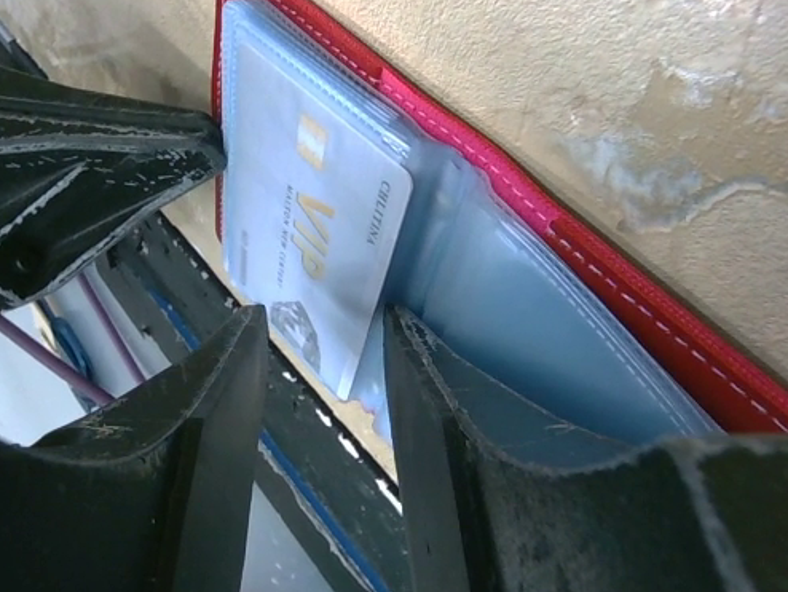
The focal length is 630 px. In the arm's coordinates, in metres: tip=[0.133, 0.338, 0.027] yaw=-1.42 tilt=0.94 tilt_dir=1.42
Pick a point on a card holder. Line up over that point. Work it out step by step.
Card holder: at (742, 398)
Spot straight below the gripper: (342, 309)
Error right in the image ≈ 0.078 m
Error up in the image ≈ 0.034 m, after correcting for the viewing angle (in raw pixels, the point is below the landing spot)
Image right, in the arm's axes = (cos(yaw), sin(yaw)) = (cos(-1.42), sin(-1.42)) = (0.150, -0.989)
Image up, in the arm's axes = (-sin(yaw), cos(yaw)) = (0.989, 0.150)
Move = error right × image right + error up × image up = 0.078 × (0.150, -0.989) + 0.034 × (0.989, 0.150) = (0.045, -0.072) m
Goal = tip + move = (0.133, 0.338) + (0.045, -0.072) = (0.178, 0.266) m
Distance to move = √(0.045² + (-0.072)²) = 0.085 m
Already lined up (within 0.02 m)? 0.085 ≥ 0.02, so no
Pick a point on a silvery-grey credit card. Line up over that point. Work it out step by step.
Silvery-grey credit card: at (318, 182)
Spot straight below the gripper: (342, 309)
Error right in the image ≈ -0.007 m
Error up in the image ≈ 0.032 m
Image right, in the arm's axes = (cos(yaw), sin(yaw)) = (cos(-1.42), sin(-1.42)) = (0.150, -0.989)
Image up, in the arm's axes = (-sin(yaw), cos(yaw)) = (0.989, 0.150)
Move = error right × image right + error up × image up = -0.007 × (0.150, -0.989) + 0.032 × (0.989, 0.150) = (0.031, 0.012) m
Goal = tip + move = (0.133, 0.338) + (0.031, 0.012) = (0.164, 0.350) m
Distance to move = √(0.031² + 0.012²) = 0.033 m
Already lined up (within 0.02 m)? 0.033 ≥ 0.02, so no
